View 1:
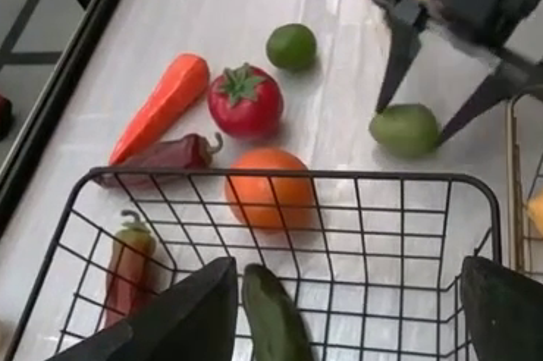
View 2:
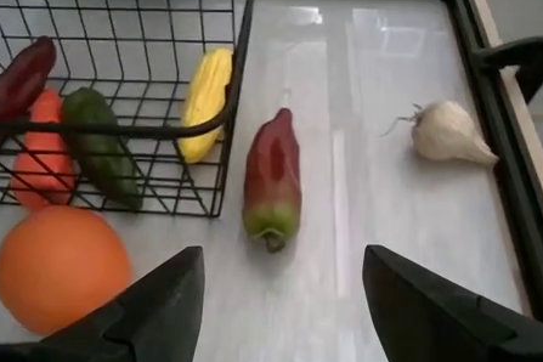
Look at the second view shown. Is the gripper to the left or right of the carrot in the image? Right.
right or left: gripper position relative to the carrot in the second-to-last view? Right.
